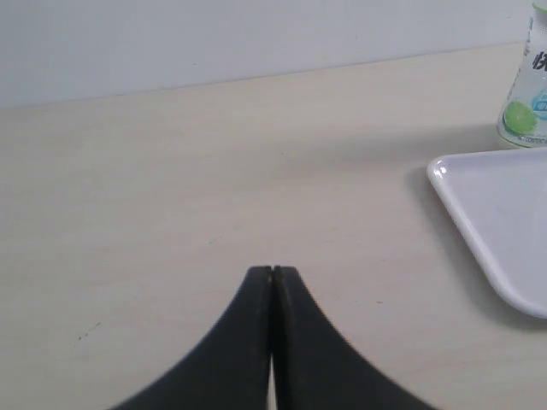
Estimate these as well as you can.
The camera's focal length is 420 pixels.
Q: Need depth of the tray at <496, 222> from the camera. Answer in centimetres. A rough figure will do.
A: About 36 cm
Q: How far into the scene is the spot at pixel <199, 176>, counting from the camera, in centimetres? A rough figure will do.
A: About 45 cm
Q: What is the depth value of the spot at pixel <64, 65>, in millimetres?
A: About 594 mm
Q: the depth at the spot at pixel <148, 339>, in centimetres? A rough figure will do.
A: About 30 cm
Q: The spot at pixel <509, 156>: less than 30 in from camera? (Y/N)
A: Y
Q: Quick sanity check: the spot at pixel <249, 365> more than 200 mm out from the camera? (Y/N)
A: N
